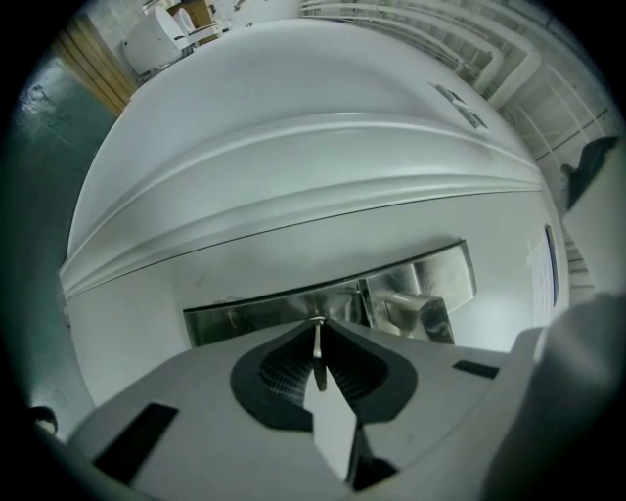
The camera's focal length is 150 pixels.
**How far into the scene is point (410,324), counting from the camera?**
8.3 cm

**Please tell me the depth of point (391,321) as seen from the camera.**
10.6 cm

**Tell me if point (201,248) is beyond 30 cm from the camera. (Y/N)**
N

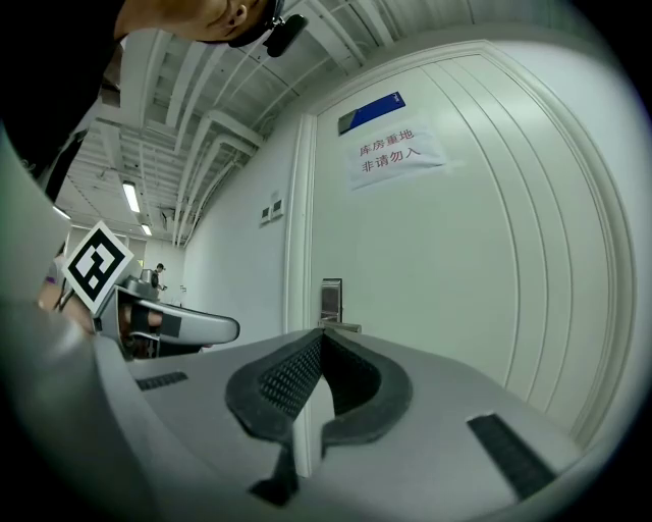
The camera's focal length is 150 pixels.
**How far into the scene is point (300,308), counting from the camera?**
53.4 cm

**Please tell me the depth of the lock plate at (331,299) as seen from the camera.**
46.1 cm

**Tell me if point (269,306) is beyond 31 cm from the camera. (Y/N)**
Y

